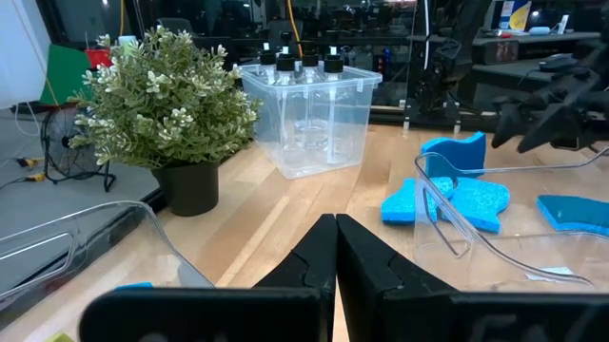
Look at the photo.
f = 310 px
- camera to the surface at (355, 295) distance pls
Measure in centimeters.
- Somewhere near 7.6 cm.
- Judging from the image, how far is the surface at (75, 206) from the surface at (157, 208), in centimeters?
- Somewhere around 229.8 cm.
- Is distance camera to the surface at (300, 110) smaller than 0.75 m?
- yes
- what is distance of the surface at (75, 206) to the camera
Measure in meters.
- The depth is 2.184 m.
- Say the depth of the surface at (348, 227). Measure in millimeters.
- That's 92 mm.
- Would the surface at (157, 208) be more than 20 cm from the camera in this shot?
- yes
